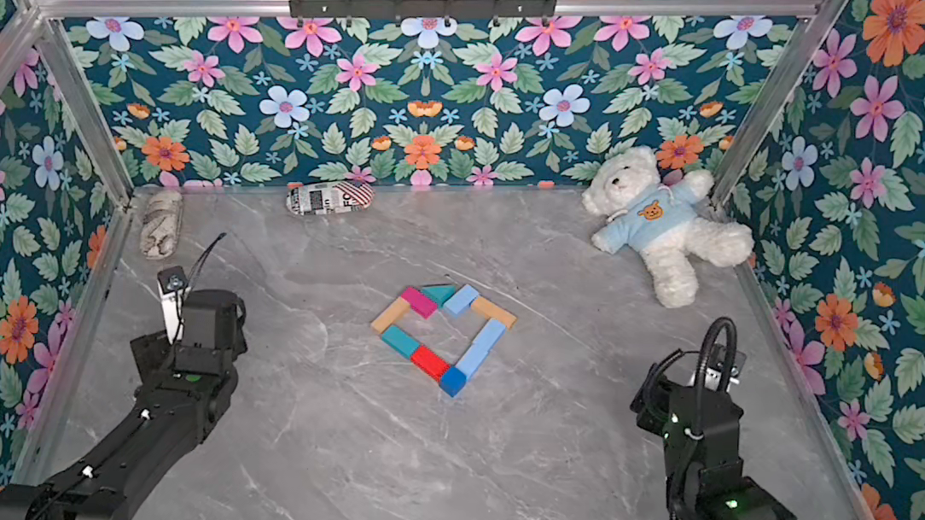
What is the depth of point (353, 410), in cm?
94.4
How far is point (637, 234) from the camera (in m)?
1.089
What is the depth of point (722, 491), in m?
0.651
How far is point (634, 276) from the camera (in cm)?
109.6
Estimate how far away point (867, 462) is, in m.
0.894
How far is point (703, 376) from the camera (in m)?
0.602
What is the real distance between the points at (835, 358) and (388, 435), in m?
0.699
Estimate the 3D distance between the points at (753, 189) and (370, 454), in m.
0.859
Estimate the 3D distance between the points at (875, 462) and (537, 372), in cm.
47.9
